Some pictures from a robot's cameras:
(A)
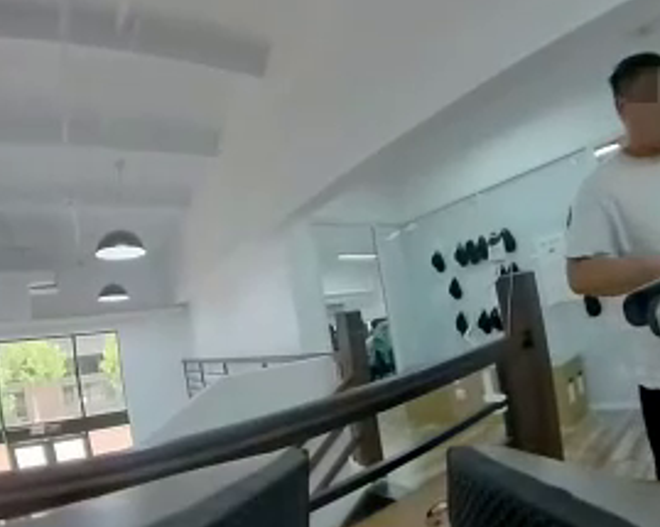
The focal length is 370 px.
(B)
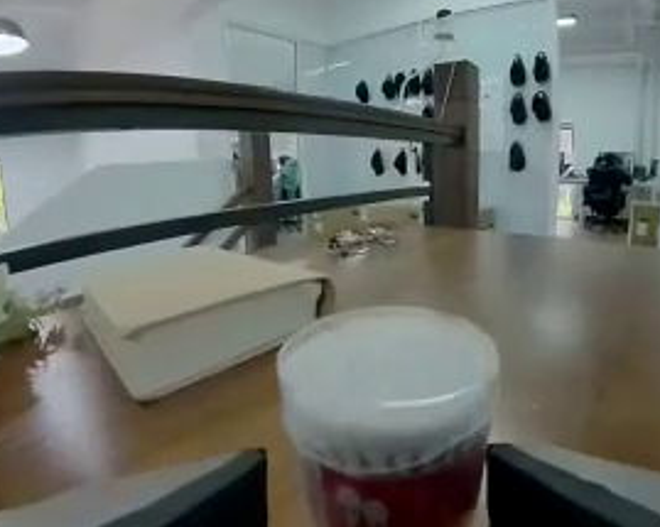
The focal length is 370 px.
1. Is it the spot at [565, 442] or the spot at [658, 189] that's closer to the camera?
The spot at [565, 442].
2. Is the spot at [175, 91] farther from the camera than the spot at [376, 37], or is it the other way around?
The spot at [376, 37].
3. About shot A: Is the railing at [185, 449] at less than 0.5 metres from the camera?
No.
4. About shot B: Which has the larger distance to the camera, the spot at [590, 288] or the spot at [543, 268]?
The spot at [543, 268].
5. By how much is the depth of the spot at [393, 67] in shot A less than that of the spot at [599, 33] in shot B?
1.9 metres.
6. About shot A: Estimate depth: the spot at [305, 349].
3.5 metres.
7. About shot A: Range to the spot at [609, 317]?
2.6 metres.
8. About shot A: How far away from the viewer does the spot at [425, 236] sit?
4.3 metres.
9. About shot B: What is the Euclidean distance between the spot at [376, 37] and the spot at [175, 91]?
3.6 metres.
